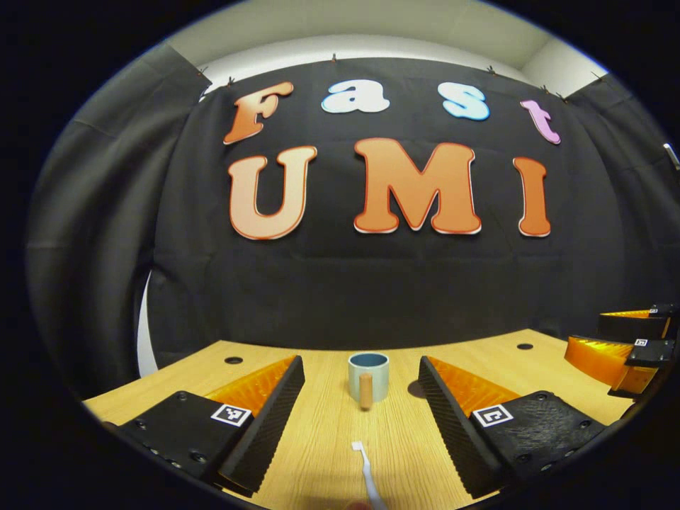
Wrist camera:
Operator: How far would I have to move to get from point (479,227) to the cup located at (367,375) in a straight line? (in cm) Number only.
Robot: 55.1
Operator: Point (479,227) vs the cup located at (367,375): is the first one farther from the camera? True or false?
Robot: True.
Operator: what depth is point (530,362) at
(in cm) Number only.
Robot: 36.7
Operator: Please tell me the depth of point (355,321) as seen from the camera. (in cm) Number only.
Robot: 64.9
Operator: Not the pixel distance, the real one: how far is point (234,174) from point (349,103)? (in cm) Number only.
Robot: 50.1
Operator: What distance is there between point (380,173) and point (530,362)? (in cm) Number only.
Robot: 74.4
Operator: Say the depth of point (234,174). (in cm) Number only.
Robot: 68.5
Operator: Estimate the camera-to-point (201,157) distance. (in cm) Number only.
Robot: 69.7
